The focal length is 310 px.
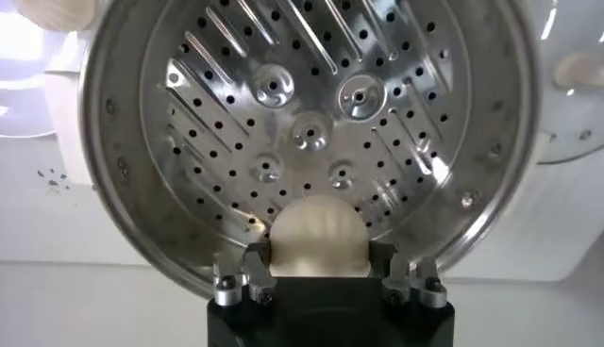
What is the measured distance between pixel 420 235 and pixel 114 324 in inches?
17.39

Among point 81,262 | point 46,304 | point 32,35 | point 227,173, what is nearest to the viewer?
point 227,173

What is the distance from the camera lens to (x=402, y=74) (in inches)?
9.94

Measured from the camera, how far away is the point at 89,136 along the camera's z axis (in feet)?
0.613

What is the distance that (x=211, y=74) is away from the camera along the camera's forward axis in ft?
0.797

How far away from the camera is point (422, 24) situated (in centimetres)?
23.5

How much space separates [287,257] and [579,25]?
1.483ft

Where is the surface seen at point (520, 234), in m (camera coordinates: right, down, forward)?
(0.384, 0.106, 0.547)

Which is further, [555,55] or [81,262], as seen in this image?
[81,262]

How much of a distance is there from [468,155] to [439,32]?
0.350ft

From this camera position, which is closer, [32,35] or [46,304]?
[32,35]

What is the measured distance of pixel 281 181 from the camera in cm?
29.4

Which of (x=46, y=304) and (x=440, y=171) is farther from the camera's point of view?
(x=46, y=304)

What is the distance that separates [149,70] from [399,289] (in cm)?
22.6

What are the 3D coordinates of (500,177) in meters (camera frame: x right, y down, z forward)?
(0.148, 0.002, 0.233)

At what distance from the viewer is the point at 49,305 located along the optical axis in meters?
0.460

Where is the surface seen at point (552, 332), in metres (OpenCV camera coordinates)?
(0.423, 0.269, 0.525)

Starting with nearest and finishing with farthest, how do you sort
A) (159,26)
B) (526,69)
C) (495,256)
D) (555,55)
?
(526,69) → (159,26) → (555,55) → (495,256)

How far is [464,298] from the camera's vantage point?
0.564m

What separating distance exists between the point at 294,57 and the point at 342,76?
0.135ft

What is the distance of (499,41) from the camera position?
0.634ft

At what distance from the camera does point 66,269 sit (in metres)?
0.510

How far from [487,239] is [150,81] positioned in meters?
0.575
